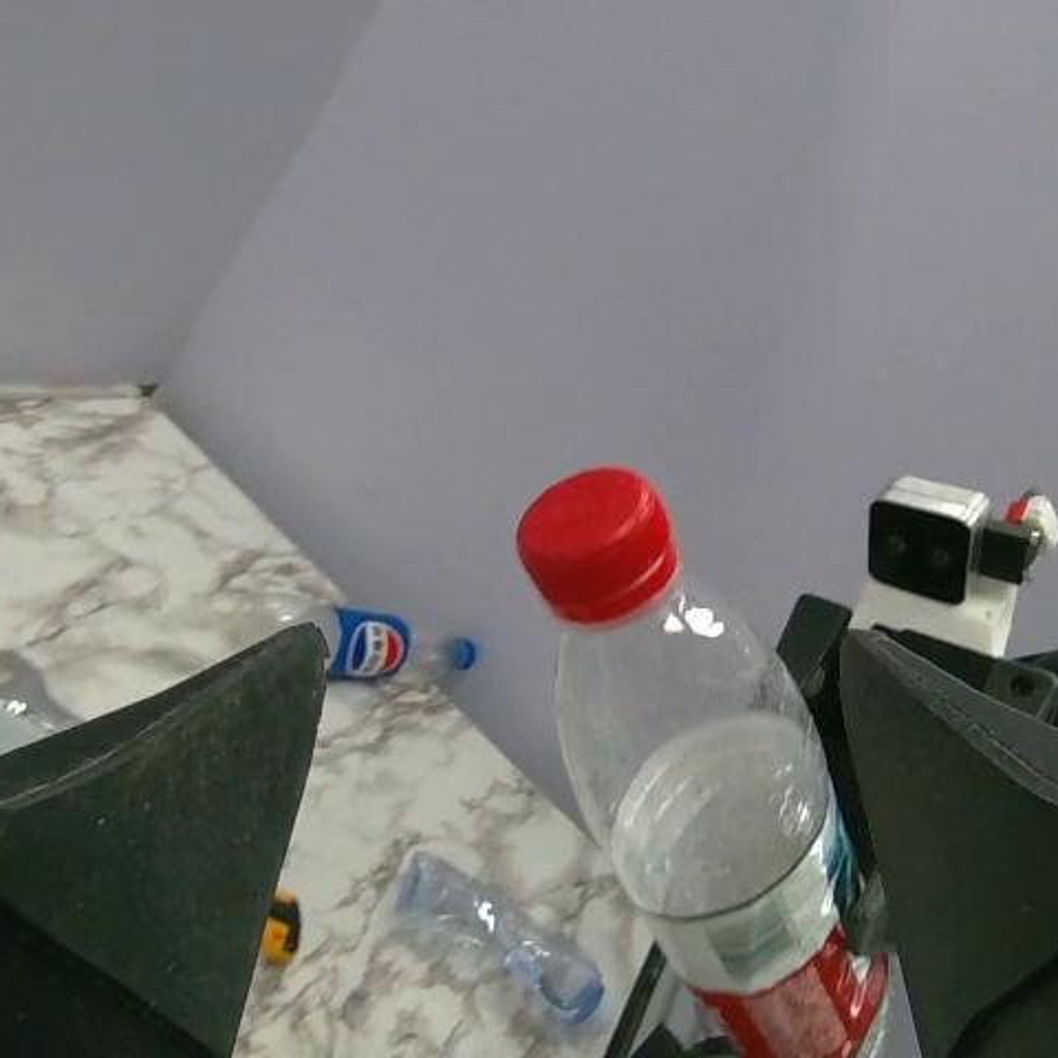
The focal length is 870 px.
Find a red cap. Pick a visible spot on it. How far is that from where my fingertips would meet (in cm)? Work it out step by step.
Where the fingertips would meet: at (580, 649), depth ~ 14.9 cm
Red cap: at (596, 541), depth ~ 17.2 cm
Ahead = object depth - fingertip depth = 17.2 - 14.9 = 2.3 cm
Right of the fingertips ~ 0.2 cm
Down from the fingertips ~ -1.9 cm
Total distance = sqrt(ahead**2 + right**2 + down**2) = sqrt(2.3**2 + 0.2**2 + (-1.9)**2) = 3.0 cm
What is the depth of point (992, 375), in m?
0.651
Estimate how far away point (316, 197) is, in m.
0.803
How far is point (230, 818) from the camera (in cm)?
11.3
